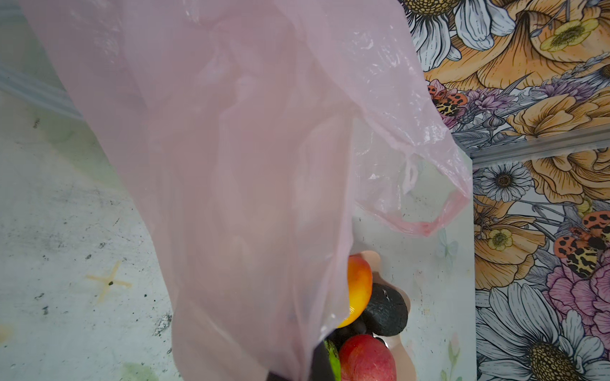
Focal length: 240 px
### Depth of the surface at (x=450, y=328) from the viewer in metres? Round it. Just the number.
0.55

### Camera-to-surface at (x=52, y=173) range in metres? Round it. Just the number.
0.19

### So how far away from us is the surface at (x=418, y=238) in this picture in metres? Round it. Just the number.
0.51

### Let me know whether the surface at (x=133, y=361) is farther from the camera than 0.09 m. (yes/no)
yes

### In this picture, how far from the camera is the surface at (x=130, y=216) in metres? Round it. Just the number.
0.22

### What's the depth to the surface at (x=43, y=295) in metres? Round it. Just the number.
0.18

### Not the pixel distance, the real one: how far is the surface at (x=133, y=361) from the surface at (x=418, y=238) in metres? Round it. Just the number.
0.49

